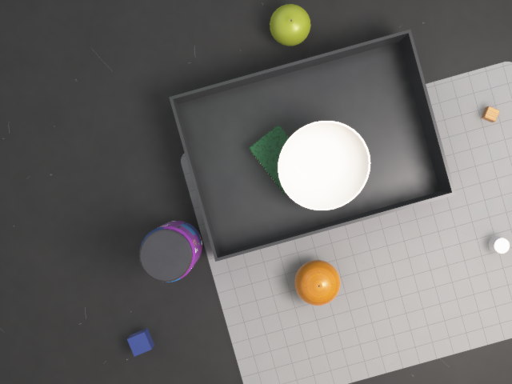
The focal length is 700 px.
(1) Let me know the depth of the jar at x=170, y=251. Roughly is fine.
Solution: Roughly 991 millimetres from the viewpoint.
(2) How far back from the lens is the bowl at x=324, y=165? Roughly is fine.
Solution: About 1105 millimetres.
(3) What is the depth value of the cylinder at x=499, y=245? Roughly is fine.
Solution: Its depth is about 1112 millimetres.
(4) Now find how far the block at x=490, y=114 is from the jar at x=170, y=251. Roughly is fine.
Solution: ~551 millimetres
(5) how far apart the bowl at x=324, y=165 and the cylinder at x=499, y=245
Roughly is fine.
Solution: Roughly 307 millimetres.
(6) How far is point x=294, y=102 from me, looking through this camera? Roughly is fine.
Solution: About 1134 millimetres from the camera.
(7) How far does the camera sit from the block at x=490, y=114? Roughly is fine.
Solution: Looks like 1117 millimetres.
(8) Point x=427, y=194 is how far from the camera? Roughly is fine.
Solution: Roughly 1137 millimetres from the viewpoint.
